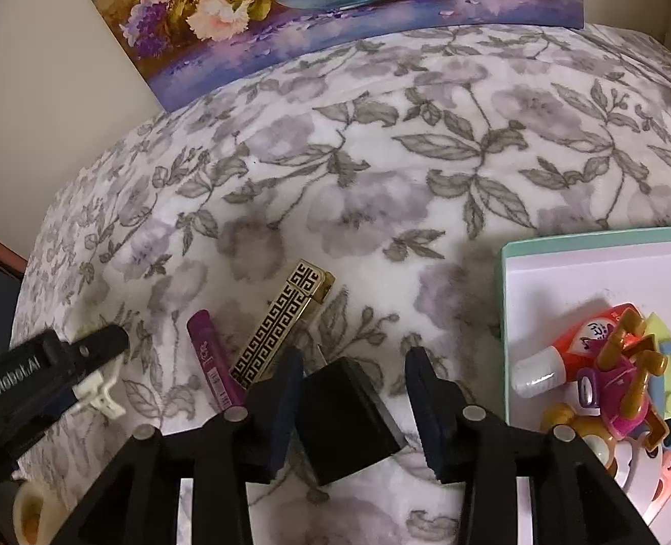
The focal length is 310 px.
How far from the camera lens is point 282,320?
16.8 cm

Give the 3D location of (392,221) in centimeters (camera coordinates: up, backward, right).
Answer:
(3.1, -18.4, 3.4)

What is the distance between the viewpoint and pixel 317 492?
13.9 centimetres

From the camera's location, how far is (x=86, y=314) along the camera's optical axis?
0.27 metres

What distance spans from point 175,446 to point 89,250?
0.39m

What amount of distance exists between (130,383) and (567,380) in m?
0.30

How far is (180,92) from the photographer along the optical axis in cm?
35.3

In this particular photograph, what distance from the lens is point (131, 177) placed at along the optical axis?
1.122ft

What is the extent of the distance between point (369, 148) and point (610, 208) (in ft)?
0.57

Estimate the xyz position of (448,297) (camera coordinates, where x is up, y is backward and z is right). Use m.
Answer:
(-0.013, -0.157, 0.060)

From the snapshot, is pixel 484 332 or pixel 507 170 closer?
pixel 484 332

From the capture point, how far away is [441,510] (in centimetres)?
11.5

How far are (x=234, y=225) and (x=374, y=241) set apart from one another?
0.11 metres

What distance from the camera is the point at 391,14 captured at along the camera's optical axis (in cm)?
25.8

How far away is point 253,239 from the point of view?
0.22m

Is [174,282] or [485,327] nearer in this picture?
[485,327]

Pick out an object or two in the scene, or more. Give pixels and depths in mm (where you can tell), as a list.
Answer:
- mint-rimmed white box [509,307]
- black block [348,414]
- orange bottle [571,342]: 108 mm
- cream clip [98,390]: 131 mm
- gold patterned lighter [281,320]: 168 mm
- purple tube [212,363]: 178 mm

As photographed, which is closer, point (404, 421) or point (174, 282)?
point (404, 421)
